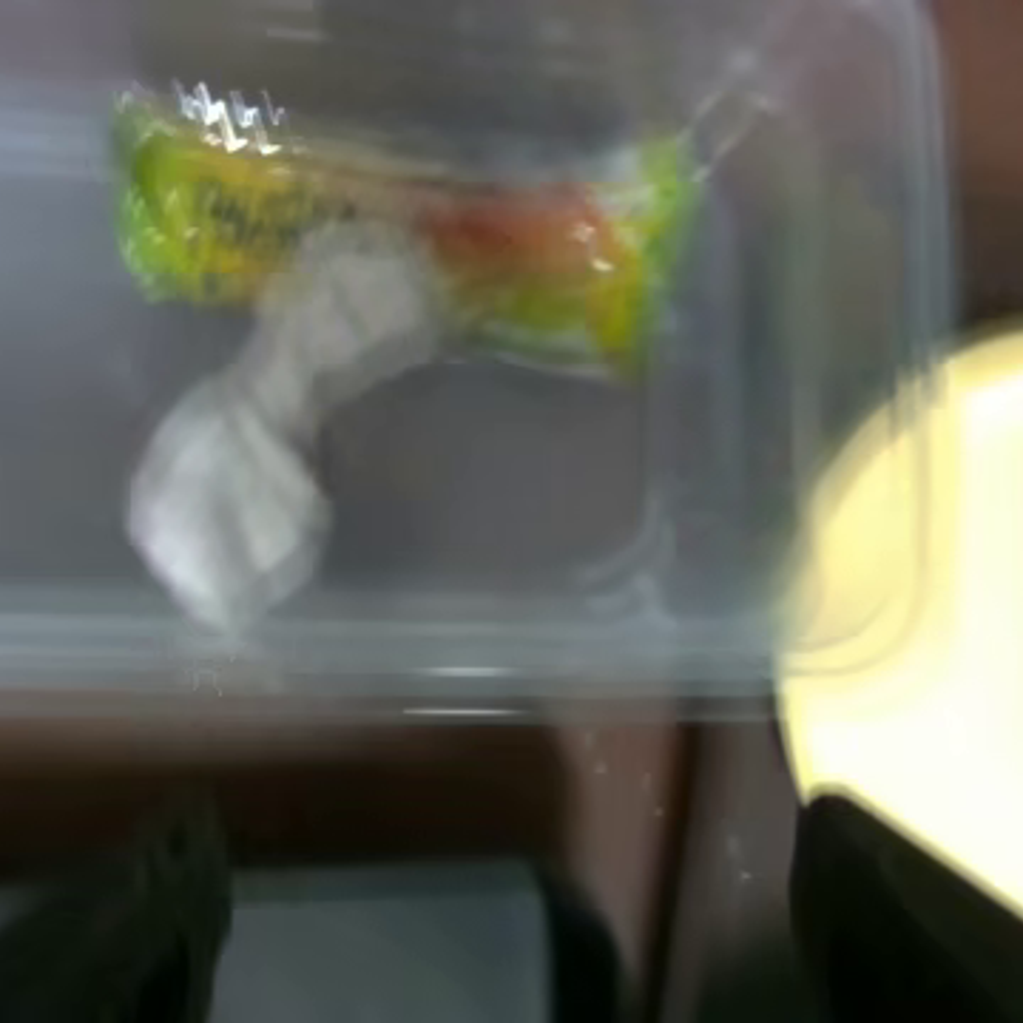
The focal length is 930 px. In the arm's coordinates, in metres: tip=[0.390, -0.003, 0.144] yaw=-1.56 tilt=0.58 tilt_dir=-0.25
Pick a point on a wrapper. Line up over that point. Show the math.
Wrapper: pixel (413, 228)
Where the gripper would land: (400, 698)
Offset right in the image ≈ -0.001 m
Offset up in the image ≈ 0.119 m
Image right, in the arm's axes = (cos(yaw), sin(yaw)) = (cos(-1.56), sin(-1.56)) = (0.011, -1.000)
Image up, in the arm's axes = (-sin(yaw), cos(yaw)) = (1.000, 0.011)
Move = offset right × image right + offset up × image up = -0.001 × (0.011, -1.000) + 0.119 × (1.000, 0.011) = (0.119, 0.002) m
Target = tip + move = (0.390, -0.003) + (0.119, 0.002) = (0.509, -0.001) m
Length of the move = √(0.119² + 0.002²) = 0.119 m
Lined up before the move (within 0.02 m)? 0.119 ≥ 0.02, so no
